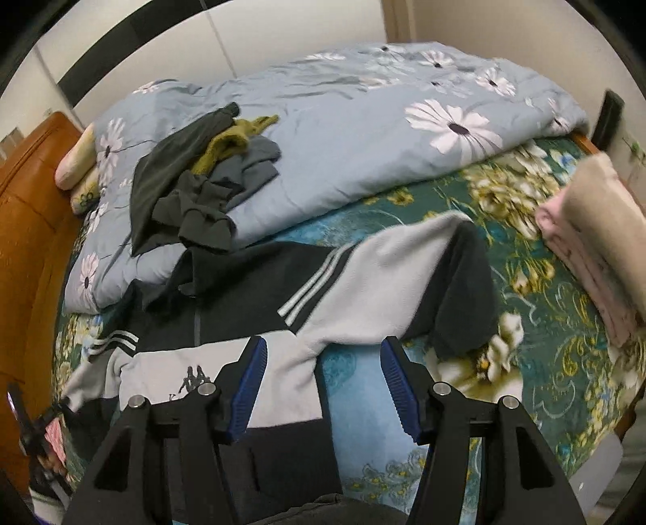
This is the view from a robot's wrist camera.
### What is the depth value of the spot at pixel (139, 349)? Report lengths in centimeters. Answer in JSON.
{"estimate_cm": 35.4}

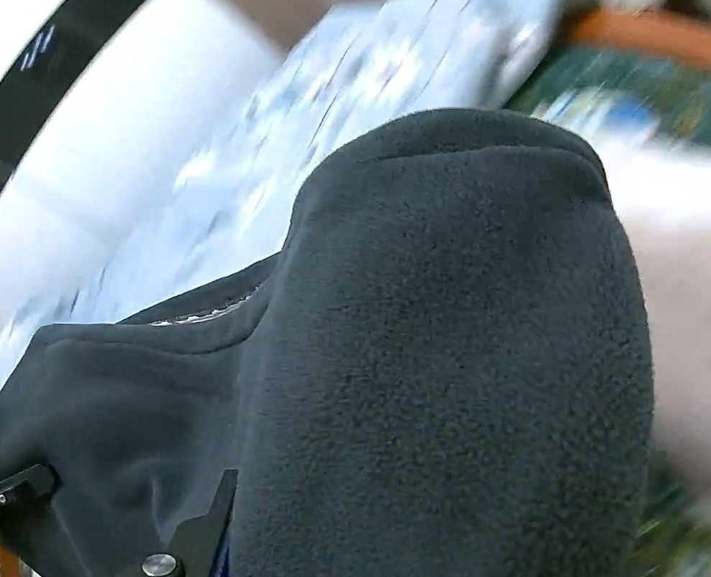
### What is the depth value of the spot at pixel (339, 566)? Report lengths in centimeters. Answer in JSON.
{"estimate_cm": 6.9}

